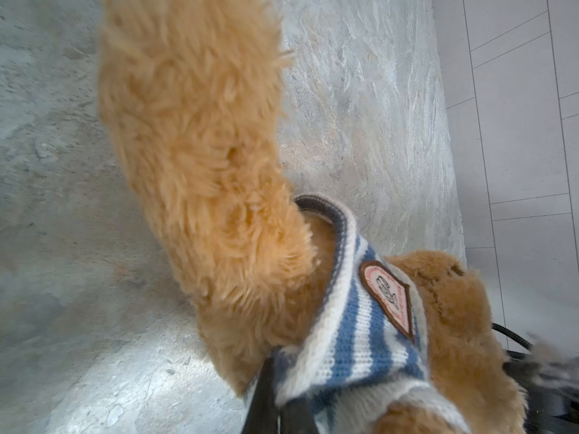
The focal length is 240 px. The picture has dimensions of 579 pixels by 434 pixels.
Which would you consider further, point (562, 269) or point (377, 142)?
point (562, 269)

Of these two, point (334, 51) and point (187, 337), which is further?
point (334, 51)

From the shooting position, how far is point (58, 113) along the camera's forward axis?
12.5cm

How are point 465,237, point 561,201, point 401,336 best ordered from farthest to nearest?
point 465,237
point 561,201
point 401,336

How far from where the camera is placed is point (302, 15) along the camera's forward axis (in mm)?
272

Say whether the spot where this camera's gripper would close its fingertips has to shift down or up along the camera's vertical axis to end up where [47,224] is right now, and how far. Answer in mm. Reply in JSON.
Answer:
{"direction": "up", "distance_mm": 53}

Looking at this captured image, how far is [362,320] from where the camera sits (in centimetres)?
9.5

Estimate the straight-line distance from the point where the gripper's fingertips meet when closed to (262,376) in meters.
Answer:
0.017

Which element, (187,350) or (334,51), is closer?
(187,350)

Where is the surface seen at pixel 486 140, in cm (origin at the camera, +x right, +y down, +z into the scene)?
(45.1, -16.1, 58.7)

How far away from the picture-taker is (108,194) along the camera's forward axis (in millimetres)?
135

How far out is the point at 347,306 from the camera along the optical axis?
93mm

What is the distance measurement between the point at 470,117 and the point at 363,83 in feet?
1.353

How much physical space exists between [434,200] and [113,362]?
539mm

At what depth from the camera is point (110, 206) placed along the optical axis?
13.5cm

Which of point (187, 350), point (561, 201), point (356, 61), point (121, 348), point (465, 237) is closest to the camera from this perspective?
point (121, 348)

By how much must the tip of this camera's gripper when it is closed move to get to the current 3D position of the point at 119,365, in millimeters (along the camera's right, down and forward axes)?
(-91, 22, 37)

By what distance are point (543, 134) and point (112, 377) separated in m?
0.777

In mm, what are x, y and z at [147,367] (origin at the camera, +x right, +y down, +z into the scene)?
(-85, 84, 136)

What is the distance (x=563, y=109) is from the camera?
511 mm

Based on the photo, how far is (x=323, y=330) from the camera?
0.079 m

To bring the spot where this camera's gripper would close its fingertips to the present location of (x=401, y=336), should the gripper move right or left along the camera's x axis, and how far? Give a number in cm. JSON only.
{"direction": "right", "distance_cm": 5.5}

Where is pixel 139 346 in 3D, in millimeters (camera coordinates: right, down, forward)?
(-89, 71, 135)

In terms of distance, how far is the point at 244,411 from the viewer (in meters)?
0.174

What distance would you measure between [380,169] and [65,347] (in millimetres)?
362

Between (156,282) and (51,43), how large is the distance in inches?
5.22

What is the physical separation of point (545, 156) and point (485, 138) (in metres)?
0.109
